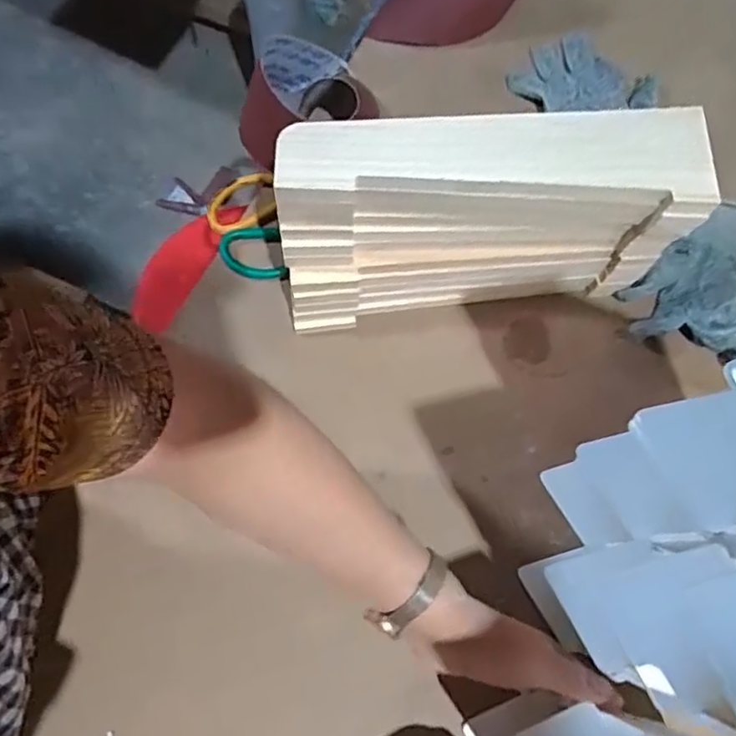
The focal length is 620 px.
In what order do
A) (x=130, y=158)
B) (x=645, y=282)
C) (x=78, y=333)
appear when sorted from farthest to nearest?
1. (x=130, y=158)
2. (x=645, y=282)
3. (x=78, y=333)

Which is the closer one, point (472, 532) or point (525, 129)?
point (525, 129)

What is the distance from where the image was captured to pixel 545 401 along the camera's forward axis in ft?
1.770

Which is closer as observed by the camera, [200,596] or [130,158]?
[200,596]

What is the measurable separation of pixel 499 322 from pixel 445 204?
0.154m

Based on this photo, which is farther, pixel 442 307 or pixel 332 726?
pixel 442 307

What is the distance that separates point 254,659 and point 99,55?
163.2 centimetres

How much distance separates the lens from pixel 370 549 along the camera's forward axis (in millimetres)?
384

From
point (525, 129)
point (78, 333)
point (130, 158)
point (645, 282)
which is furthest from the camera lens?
point (130, 158)

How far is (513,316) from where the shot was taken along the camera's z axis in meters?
0.561

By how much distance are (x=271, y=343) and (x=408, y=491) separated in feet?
0.577

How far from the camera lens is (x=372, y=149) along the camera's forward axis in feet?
1.360

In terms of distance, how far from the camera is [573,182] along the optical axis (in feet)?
1.389

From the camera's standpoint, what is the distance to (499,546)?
0.509 metres

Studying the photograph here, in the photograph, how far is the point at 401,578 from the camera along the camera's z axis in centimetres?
38.4

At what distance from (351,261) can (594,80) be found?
373 mm

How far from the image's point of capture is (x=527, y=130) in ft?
1.389

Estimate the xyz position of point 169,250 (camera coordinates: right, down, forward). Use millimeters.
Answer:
(-269, -160, 849)

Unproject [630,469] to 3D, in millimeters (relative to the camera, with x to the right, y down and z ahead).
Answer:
(170, 65, 399)

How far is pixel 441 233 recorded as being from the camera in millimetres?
473

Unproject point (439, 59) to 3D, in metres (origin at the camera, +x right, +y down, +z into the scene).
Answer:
(0.076, -0.330, 0.660)

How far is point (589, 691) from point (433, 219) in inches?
13.04

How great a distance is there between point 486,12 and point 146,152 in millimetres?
1093
